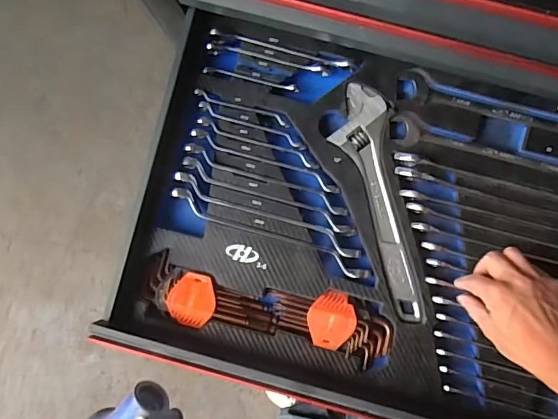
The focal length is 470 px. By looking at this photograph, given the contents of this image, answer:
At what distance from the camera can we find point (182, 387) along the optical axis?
50.34 inches

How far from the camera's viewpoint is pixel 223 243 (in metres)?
0.57

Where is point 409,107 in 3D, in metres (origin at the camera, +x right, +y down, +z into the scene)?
(0.160, -0.125, 0.563)

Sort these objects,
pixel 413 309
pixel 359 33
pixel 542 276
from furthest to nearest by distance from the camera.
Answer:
pixel 413 309, pixel 359 33, pixel 542 276

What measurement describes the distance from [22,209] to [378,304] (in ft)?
3.89

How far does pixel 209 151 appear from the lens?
572 mm

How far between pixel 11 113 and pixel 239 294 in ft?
3.80

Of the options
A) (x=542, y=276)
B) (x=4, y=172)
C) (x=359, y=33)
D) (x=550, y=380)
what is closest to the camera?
(x=550, y=380)

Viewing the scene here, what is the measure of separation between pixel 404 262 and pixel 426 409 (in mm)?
177

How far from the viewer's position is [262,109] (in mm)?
574

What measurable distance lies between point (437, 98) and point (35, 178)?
1202 millimetres

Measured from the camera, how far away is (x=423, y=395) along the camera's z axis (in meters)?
0.54

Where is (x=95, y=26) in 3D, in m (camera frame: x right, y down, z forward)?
(-0.522, -0.522, 1.359)

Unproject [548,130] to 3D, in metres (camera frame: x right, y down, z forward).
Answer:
(0.323, -0.095, 0.544)

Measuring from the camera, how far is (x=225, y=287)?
22.41 inches

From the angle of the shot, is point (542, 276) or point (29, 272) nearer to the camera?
point (542, 276)

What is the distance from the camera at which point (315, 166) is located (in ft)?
1.87

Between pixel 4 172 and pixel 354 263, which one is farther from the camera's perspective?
pixel 4 172

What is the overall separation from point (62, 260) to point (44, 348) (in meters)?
0.25

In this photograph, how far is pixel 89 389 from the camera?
4.271ft

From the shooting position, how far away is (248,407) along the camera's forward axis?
1.26 m

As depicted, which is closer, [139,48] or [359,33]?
[359,33]

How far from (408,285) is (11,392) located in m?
1.26
